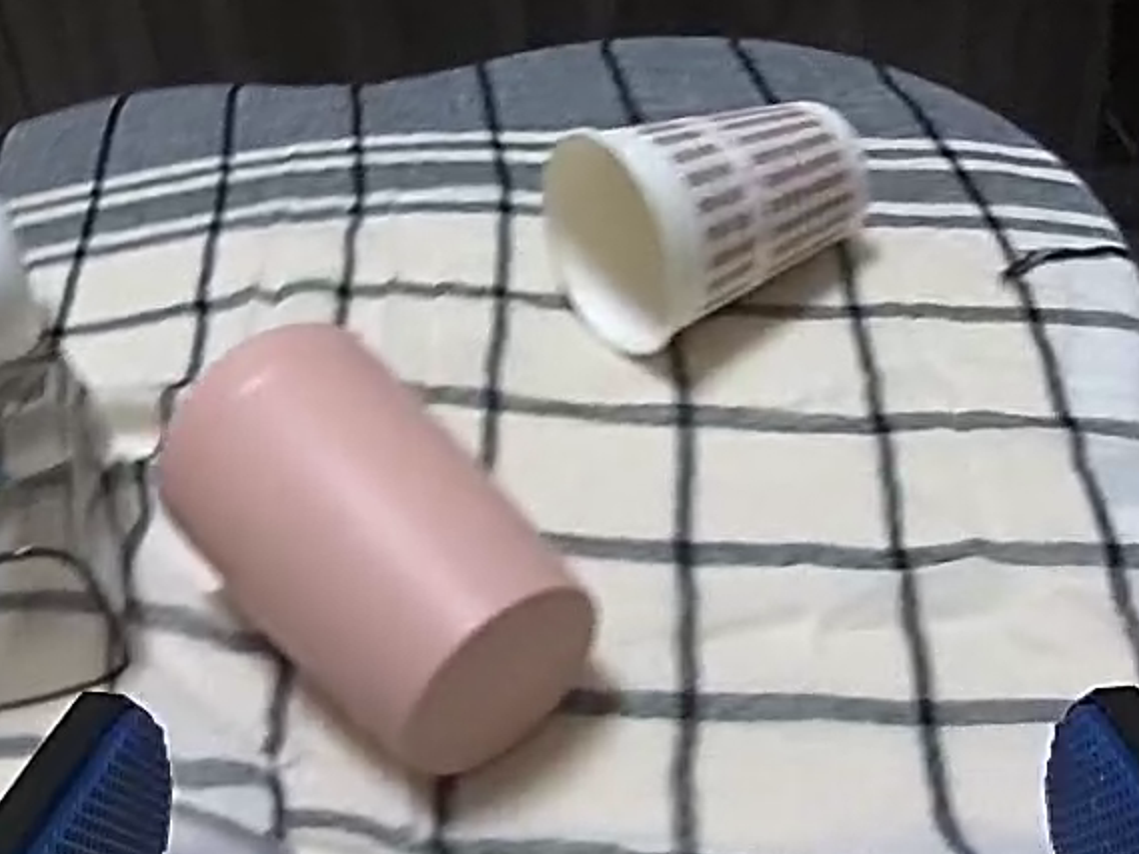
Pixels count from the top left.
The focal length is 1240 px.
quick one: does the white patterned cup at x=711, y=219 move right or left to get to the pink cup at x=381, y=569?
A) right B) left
B
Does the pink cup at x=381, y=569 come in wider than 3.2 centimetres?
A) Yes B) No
A
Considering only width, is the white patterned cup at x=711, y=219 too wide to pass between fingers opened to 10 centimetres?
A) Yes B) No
B
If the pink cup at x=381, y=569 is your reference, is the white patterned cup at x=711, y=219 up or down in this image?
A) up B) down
A
